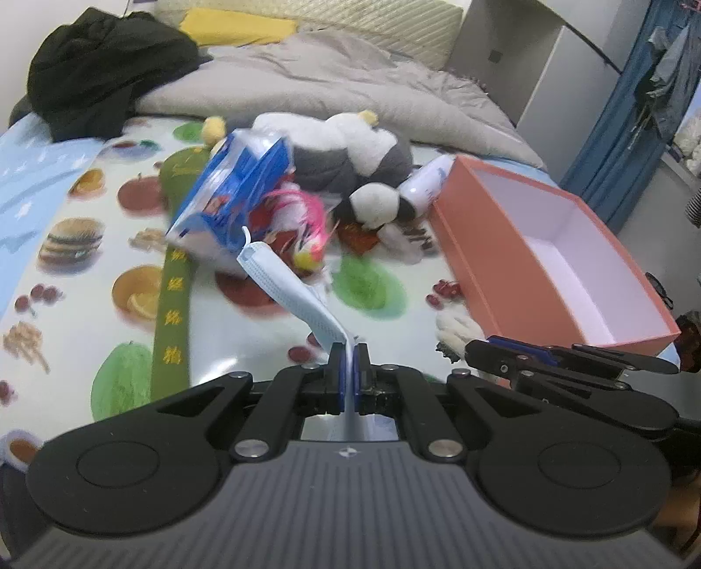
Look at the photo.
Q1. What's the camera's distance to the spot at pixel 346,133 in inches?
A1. 17.3 inches

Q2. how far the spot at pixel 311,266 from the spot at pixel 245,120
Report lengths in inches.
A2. 10.1 inches

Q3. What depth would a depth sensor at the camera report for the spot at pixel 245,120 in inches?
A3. 16.4 inches

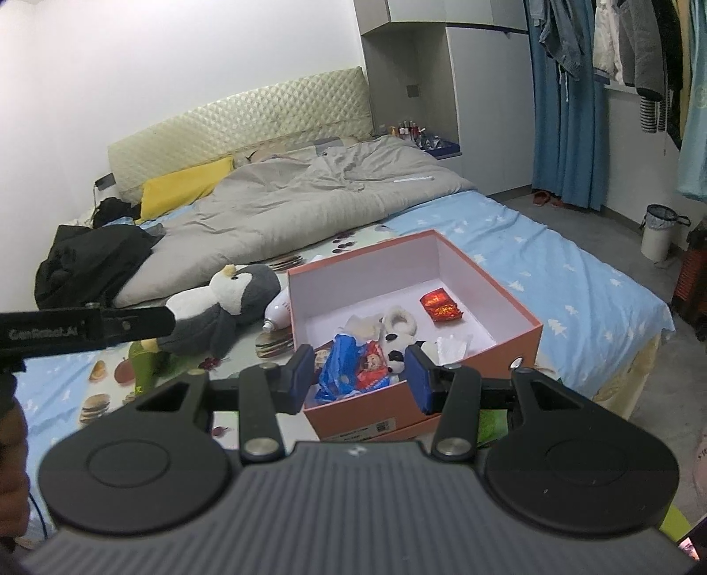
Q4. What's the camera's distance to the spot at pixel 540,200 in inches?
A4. 86.5 inches

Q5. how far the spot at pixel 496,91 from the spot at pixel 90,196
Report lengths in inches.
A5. 115.2 inches

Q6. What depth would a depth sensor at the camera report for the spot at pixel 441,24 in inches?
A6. 60.1 inches

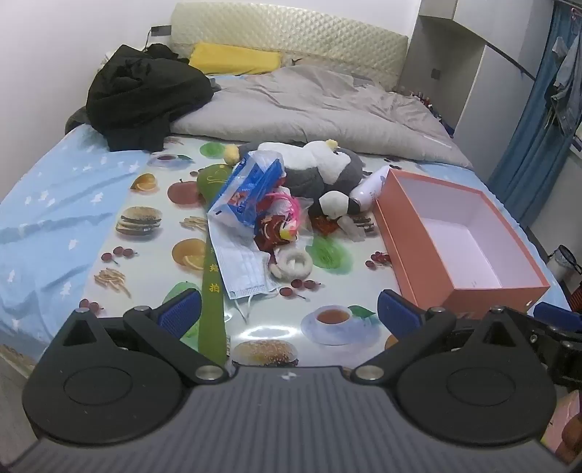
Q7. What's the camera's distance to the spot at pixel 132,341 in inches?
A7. 3.1 inches

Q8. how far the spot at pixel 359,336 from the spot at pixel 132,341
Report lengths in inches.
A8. 14.5 inches

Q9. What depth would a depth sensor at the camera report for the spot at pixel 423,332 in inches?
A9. 3.0 inches

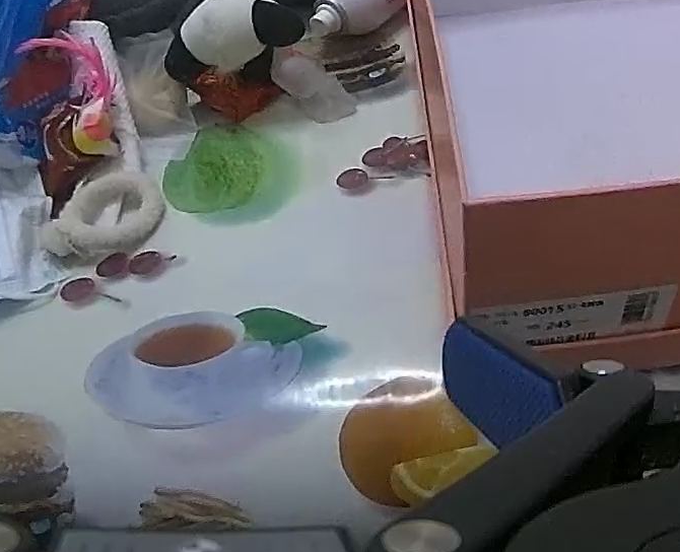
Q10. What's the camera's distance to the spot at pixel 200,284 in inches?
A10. 16.4 inches

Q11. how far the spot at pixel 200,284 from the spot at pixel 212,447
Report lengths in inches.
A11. 4.0 inches

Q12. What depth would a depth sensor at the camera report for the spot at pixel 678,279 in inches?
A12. 11.7 inches

